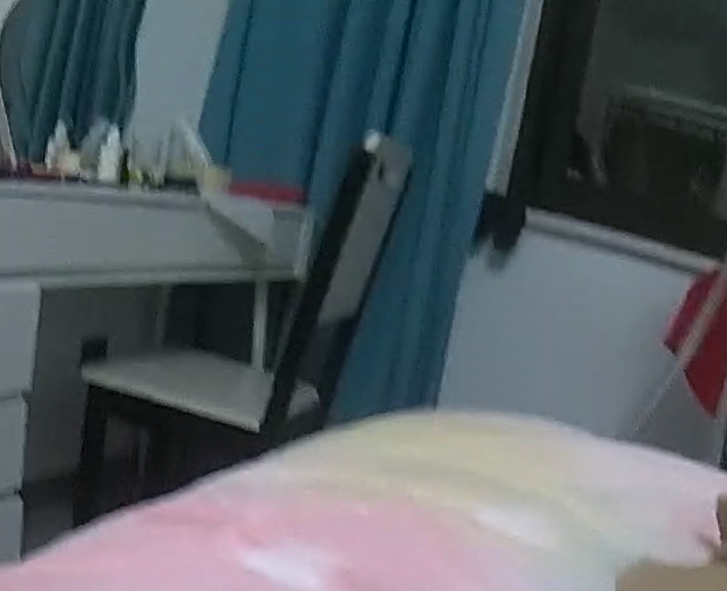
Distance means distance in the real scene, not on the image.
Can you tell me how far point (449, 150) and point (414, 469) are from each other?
1.29 meters

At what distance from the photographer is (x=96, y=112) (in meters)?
1.66

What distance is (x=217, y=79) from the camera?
2012mm

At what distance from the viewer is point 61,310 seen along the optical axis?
1.73 metres

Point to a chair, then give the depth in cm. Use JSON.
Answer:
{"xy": [238, 385], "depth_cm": 161.0}

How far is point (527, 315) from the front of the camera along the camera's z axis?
1843mm

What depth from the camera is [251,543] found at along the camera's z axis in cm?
44.9

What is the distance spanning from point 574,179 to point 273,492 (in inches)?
61.53

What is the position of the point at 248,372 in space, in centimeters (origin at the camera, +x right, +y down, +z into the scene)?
(-23.4, 15.7, 172.2)

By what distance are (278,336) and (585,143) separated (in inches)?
33.97

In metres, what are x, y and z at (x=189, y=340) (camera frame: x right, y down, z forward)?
(-0.414, 0.104, 2.002)

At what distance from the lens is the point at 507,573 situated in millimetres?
457

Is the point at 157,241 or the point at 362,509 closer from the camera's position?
the point at 362,509

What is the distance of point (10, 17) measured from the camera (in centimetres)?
137.9

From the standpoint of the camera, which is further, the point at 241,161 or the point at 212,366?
the point at 241,161

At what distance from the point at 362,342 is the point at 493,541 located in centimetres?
138.1

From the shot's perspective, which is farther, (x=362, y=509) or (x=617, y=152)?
(x=617, y=152)

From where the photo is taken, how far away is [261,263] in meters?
1.71
